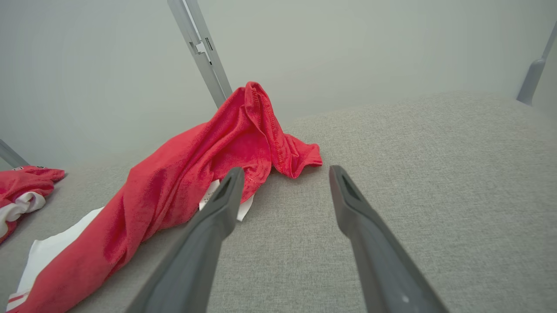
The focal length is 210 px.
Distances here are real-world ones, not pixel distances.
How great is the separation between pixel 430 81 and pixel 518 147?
20.57 inches

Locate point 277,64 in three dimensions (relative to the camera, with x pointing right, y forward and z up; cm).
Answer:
(-0.2, 64.8, 27.9)

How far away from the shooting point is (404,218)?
0.198 metres

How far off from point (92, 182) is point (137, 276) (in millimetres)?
284

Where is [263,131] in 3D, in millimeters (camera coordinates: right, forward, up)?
(-19, 265, 30)

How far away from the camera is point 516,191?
0.625 feet

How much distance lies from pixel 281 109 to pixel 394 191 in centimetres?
56.6

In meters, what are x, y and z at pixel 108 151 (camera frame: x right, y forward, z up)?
(-0.719, 0.891, 0.018)

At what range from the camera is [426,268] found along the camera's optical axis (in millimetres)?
163

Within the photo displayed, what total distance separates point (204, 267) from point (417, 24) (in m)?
0.750

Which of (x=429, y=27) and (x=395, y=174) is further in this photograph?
(x=429, y=27)

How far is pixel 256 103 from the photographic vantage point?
0.261 metres

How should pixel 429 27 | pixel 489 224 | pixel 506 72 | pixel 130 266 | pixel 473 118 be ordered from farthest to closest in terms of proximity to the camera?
pixel 506 72 → pixel 429 27 → pixel 473 118 → pixel 130 266 → pixel 489 224

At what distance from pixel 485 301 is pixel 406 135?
198 mm

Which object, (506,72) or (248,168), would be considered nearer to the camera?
(248,168)

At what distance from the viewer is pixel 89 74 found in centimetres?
69.2

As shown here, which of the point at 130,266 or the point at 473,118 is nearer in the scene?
the point at 130,266

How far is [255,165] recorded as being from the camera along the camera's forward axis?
252 millimetres

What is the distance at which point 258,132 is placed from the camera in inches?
10.37

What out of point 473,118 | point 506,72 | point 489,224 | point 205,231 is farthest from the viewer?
point 506,72

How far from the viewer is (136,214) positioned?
20.6 cm

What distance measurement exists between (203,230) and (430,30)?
2.506 feet

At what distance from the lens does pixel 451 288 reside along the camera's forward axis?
150mm
